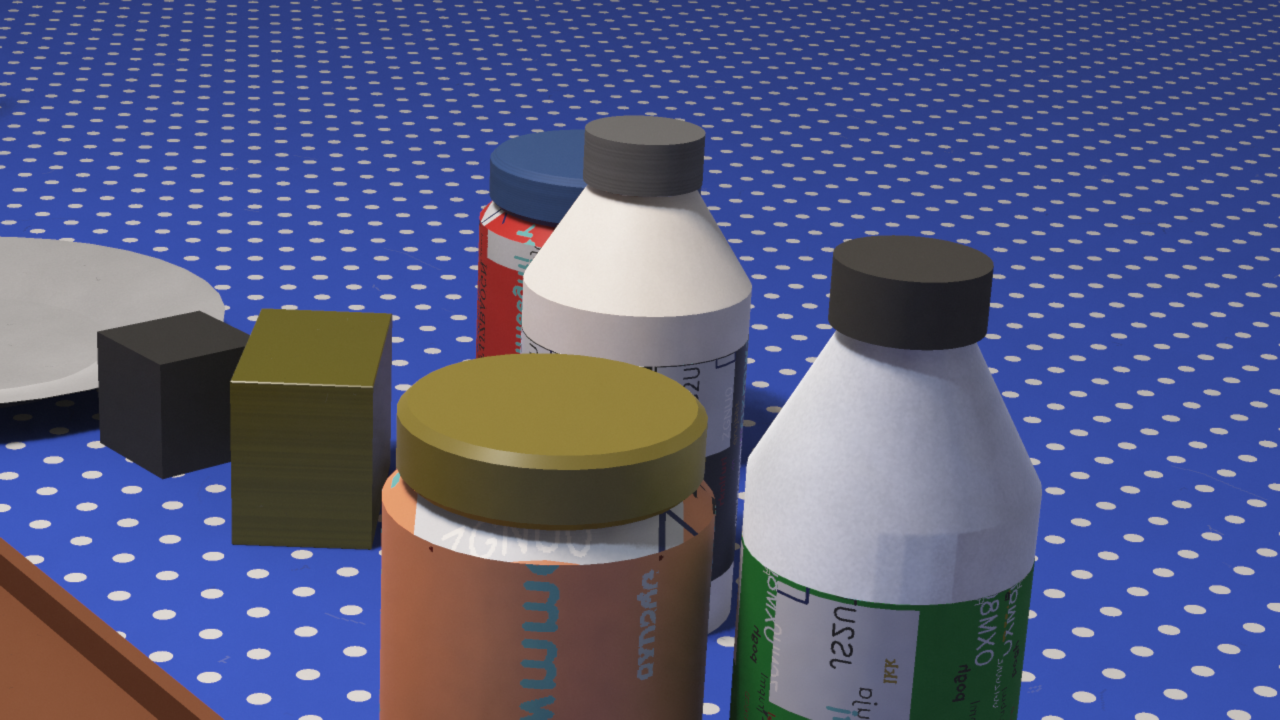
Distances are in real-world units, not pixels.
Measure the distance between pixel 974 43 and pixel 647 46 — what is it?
0.638 ft

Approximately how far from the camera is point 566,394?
46.6 cm

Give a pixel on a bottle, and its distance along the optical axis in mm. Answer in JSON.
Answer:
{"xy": [890, 509], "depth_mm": 430}

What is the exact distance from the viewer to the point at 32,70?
3.866 feet

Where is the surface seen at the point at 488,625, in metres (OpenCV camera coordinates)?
(-0.028, 0.050, 0.444)

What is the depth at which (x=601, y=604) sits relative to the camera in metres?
0.44

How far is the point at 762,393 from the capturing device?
2.580 ft

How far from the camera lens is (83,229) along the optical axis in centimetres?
92.6

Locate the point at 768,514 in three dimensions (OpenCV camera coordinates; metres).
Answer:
(0.024, 0.029, 0.444)

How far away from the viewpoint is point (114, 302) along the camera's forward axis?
0.82 metres

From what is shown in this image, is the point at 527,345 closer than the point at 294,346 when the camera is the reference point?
Yes

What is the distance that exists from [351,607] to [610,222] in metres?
0.13

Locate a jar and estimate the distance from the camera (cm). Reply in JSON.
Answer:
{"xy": [546, 544], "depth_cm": 43.9}

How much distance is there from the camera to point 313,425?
0.64 m

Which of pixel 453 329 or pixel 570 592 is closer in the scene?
pixel 570 592

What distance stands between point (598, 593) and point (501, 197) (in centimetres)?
25.5

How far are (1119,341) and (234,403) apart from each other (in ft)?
1.18

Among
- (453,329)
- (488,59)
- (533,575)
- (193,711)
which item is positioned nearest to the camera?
(533,575)

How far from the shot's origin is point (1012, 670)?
45.3 cm
